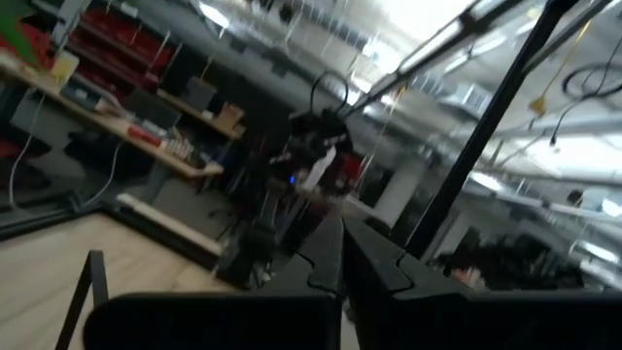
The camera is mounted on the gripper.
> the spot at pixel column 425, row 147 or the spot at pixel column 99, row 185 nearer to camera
the spot at pixel column 99, row 185
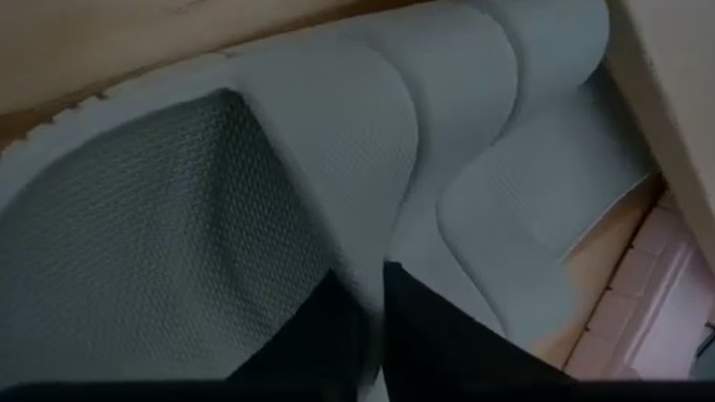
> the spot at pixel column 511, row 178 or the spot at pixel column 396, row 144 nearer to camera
the spot at pixel column 396, row 144
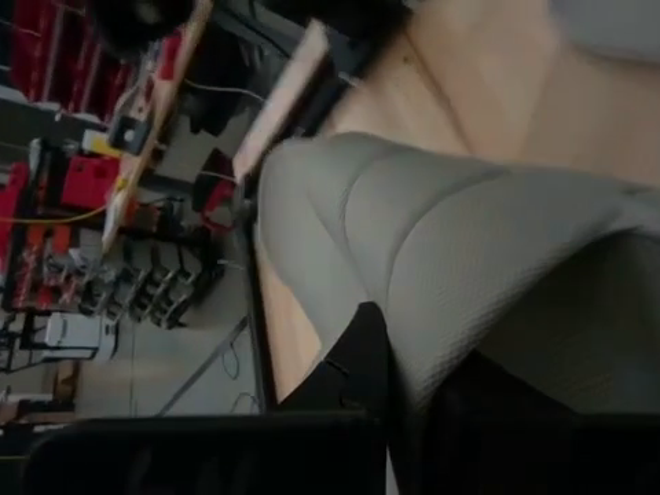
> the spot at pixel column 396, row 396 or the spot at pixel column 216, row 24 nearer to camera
the spot at pixel column 396, row 396
